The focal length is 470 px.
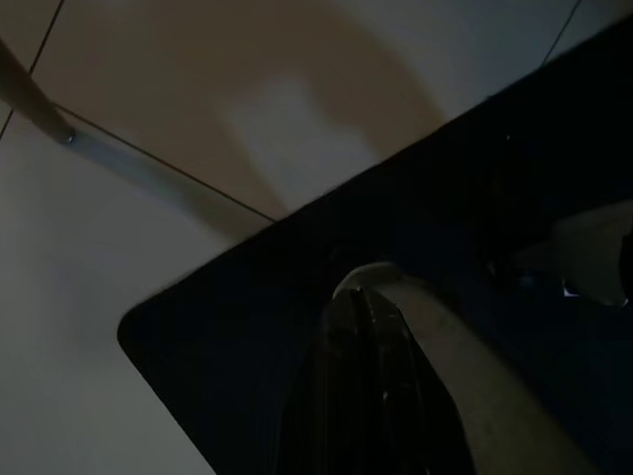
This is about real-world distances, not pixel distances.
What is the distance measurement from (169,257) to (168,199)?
7.9 cm

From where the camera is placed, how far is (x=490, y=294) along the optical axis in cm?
65.9

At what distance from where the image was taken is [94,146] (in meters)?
0.613

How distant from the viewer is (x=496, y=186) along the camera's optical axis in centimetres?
65.5

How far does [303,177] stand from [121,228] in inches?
10.10

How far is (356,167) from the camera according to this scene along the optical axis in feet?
2.115

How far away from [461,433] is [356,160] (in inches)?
23.26

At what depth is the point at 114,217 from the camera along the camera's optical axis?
628mm

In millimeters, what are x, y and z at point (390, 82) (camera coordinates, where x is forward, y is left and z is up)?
(637, -101, 212)

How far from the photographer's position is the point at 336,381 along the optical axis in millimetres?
74

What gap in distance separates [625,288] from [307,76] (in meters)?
0.452

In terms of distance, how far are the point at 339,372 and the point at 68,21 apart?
68.0 cm

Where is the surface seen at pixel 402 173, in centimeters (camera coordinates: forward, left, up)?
(64.9, -12.1, 9.0)

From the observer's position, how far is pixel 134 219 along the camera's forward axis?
630 mm

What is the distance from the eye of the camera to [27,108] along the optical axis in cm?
43.6

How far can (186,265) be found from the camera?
641 mm

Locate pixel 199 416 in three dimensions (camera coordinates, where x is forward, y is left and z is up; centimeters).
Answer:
(65.6, 16.7, -25.5)

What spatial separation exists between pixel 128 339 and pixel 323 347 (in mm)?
628
